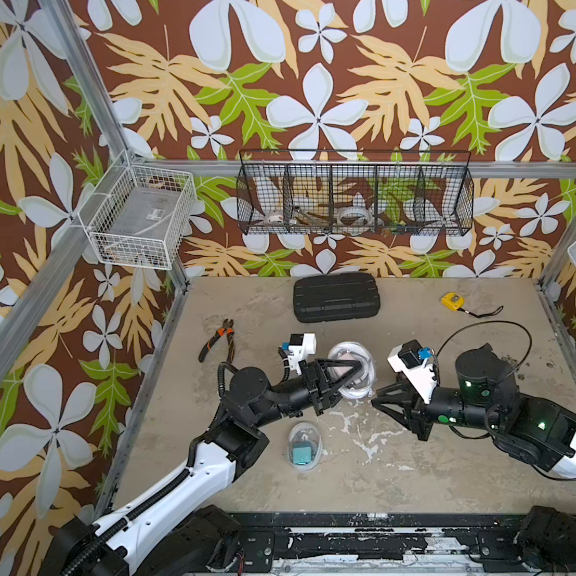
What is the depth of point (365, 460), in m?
0.88
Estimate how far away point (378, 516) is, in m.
0.82
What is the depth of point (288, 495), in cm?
83.2
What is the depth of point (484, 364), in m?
0.51
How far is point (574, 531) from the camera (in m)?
0.61
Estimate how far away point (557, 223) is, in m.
1.11
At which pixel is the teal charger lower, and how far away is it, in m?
(302, 456), 0.852 m
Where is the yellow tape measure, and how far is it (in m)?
(453, 301), 1.160 m
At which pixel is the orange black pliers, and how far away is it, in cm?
(227, 329), 109.6 cm
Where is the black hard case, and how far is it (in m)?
(318, 297), 1.117 m
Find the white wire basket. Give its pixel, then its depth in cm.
(137, 216), 86.7 cm
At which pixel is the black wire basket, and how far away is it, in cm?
(300, 192), 100.0 cm
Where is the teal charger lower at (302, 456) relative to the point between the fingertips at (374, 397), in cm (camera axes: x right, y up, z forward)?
-14.6, -17.3, 20.0
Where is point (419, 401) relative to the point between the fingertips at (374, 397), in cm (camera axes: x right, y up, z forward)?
5.9, 1.2, -8.8
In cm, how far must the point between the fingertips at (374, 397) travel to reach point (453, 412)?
14.3
